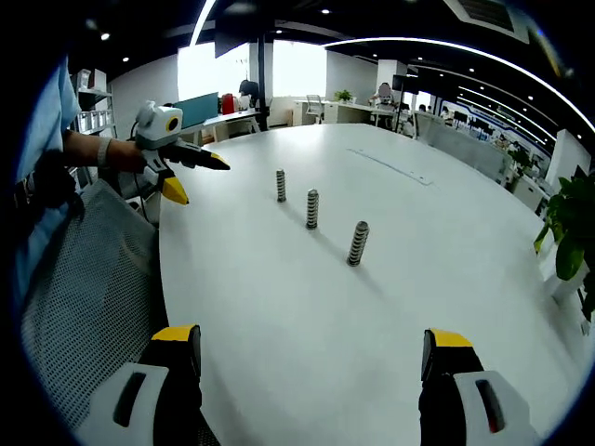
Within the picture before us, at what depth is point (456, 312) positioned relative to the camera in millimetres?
173

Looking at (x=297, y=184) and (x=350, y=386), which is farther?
(x=297, y=184)

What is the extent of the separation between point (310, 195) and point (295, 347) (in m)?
0.182

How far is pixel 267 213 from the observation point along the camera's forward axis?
31.3cm

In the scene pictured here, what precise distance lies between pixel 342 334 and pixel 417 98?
5567mm

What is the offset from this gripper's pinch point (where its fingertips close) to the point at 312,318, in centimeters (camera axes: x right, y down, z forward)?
(0.3, 1.9, 5.7)

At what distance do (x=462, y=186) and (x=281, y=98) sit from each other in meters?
4.659

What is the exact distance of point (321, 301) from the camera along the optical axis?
0.197 m

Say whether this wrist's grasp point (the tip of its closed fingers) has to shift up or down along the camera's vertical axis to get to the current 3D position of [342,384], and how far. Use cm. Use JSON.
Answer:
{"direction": "down", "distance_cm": 6.5}

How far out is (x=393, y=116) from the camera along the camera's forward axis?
3073 millimetres

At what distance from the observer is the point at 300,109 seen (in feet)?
12.362

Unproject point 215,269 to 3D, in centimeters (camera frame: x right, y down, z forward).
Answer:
(-11.2, 4.2, 22.3)

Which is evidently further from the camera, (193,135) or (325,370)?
(193,135)

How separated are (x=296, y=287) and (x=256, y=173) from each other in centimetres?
32.5

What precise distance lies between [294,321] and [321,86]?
5307 millimetres

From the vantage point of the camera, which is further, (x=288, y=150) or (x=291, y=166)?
(x=288, y=150)

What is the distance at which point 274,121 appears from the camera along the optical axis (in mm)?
4113

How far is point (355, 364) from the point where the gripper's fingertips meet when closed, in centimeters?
7.0

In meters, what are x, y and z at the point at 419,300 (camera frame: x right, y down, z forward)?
(0.132, 0.074, 0.192)

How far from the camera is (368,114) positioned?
336.0 centimetres

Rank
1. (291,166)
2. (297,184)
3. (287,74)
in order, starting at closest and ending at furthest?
(297,184) → (291,166) → (287,74)

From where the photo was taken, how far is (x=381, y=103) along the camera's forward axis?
314.8cm

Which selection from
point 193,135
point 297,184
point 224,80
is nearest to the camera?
point 297,184

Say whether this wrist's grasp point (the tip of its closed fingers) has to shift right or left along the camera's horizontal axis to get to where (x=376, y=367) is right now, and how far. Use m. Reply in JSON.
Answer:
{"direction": "right", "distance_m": 0.059}

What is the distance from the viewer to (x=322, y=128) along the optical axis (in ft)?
2.862

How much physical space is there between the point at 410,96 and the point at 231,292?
547.3cm

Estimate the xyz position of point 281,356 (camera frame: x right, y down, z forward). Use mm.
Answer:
(-22, 107, 152)
